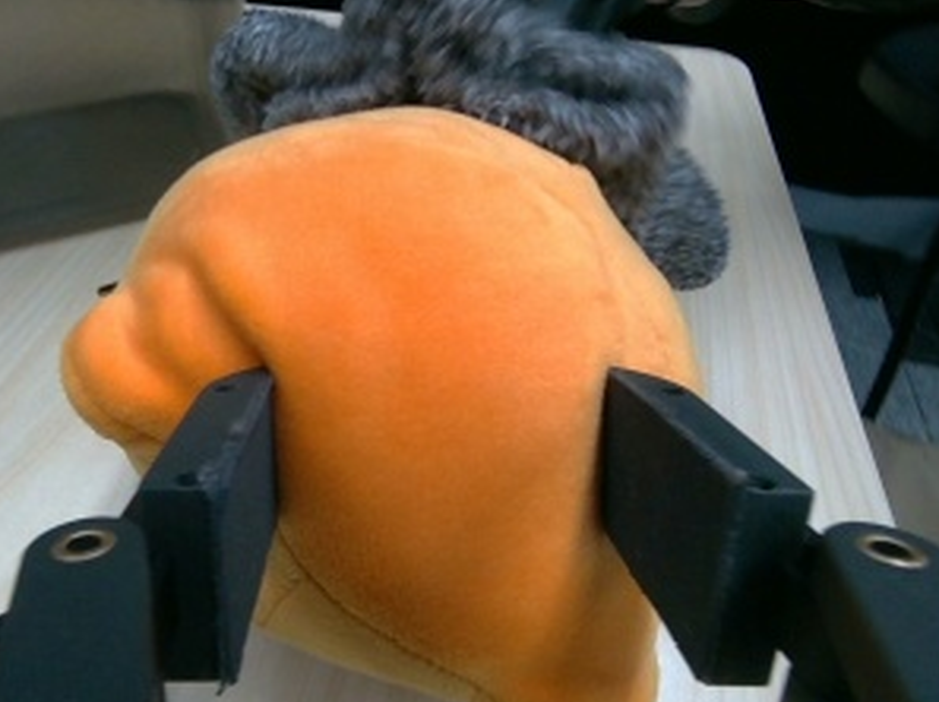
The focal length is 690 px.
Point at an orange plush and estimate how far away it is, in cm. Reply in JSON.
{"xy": [406, 406], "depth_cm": 9.3}
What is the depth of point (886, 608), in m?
0.057
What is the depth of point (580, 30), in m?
0.150
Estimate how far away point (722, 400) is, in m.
0.235
